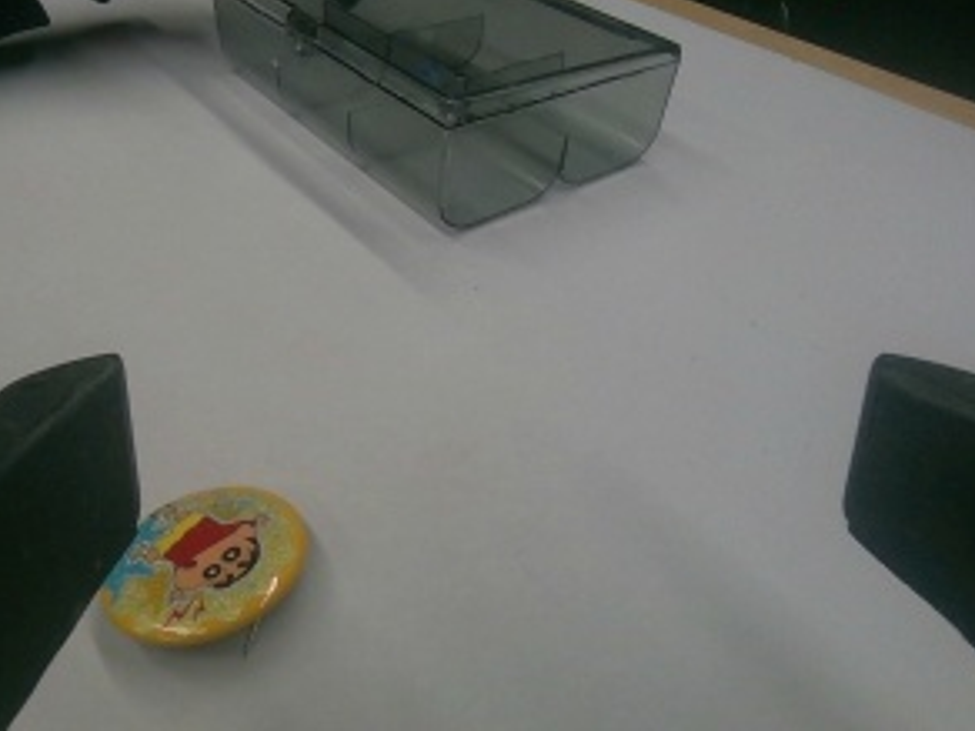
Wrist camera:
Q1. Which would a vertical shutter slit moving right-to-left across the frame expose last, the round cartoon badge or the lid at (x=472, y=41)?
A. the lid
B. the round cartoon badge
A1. B. the round cartoon badge

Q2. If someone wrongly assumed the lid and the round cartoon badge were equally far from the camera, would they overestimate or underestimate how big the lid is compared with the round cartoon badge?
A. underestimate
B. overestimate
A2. A. underestimate

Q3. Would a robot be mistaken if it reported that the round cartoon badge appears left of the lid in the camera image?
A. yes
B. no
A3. B. no

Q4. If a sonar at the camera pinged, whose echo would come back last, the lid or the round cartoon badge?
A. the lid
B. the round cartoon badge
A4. A. the lid

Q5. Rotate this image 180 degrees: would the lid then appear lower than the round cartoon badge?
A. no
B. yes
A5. B. yes

